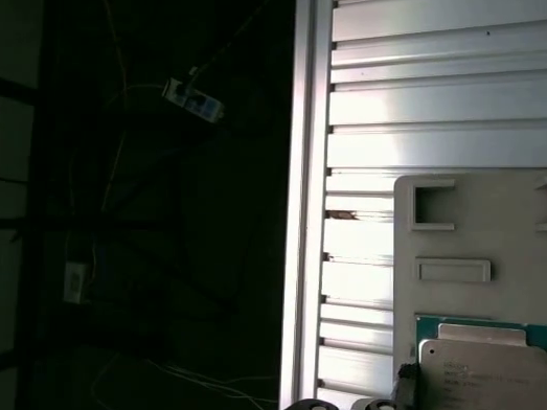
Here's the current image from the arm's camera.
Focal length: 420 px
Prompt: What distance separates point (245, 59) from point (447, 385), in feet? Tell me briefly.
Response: Roughly 3.8 ft.

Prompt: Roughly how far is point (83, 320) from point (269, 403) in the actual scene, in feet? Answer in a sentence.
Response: It's about 2.2 ft.

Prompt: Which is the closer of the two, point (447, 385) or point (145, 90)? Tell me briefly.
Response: Point (447, 385), it seems.

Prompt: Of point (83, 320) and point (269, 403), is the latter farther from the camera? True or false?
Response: False.

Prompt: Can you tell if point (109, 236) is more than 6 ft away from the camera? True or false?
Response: False.

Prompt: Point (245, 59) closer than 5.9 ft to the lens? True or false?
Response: True.

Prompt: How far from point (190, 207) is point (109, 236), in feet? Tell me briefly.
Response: Roughly 1.0 ft.

